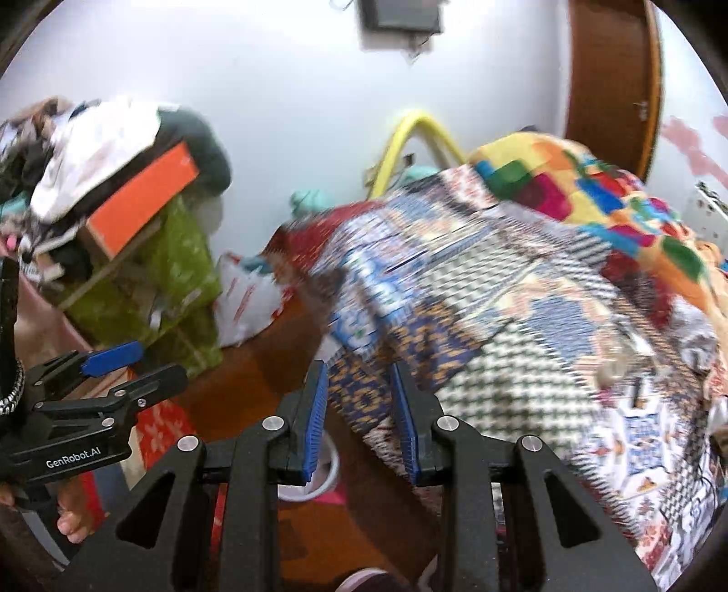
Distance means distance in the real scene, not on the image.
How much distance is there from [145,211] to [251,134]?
2.115ft

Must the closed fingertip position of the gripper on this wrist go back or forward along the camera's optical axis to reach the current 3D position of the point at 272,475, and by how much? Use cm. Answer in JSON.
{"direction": "back", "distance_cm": 6.8}

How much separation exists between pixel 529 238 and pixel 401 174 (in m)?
1.011

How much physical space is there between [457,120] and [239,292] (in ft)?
4.758

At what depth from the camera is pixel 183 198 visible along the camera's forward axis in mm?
802

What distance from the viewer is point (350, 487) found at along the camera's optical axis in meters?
0.621

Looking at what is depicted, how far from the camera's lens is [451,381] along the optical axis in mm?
336

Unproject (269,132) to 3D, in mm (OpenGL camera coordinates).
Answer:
(-331, 643, -897)

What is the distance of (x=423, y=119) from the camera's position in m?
1.139

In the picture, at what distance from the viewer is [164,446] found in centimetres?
50.5

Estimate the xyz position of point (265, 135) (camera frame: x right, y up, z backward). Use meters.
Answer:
(-0.344, 0.631, -0.897)

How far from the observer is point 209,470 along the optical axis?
0.060m

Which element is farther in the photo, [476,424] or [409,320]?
[409,320]

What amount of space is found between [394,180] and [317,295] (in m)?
1.038

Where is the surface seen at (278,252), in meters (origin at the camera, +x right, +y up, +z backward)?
(-0.178, 0.111, -0.626)

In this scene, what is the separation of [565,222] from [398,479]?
2.565 ft

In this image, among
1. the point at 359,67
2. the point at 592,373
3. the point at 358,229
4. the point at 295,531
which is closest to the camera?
the point at 592,373

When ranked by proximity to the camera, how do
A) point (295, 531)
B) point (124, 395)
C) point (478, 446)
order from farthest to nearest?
point (295, 531) → point (124, 395) → point (478, 446)

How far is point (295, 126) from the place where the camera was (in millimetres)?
935

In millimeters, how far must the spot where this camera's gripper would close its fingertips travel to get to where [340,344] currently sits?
298

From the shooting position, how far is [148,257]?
0.506 metres

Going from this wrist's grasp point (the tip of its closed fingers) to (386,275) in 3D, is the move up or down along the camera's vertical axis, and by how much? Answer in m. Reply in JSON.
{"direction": "up", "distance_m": 0.074}

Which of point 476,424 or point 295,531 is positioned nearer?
point 476,424

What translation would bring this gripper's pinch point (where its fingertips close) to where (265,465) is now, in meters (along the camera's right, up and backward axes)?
(-0.024, -0.005, 0.069)

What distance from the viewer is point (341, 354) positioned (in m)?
0.429

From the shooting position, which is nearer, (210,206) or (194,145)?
(194,145)

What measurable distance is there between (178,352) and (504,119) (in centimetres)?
226.6
